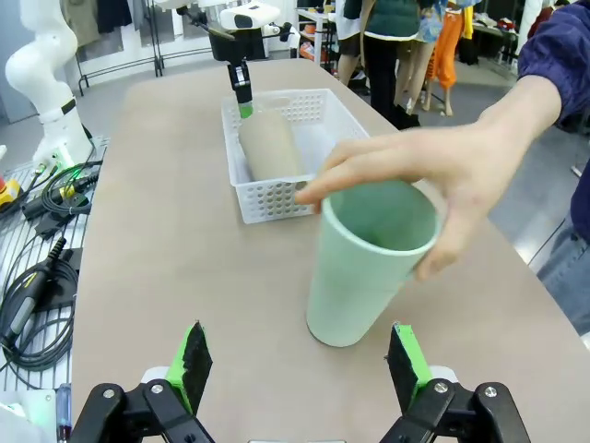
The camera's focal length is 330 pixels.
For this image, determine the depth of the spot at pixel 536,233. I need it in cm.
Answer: 166.7 cm or so.
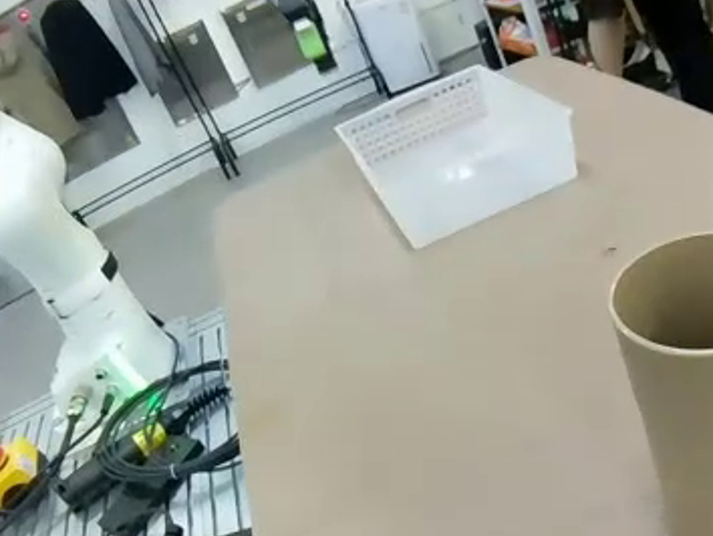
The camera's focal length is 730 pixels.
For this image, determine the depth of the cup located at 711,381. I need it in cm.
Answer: 26.2 cm or so.
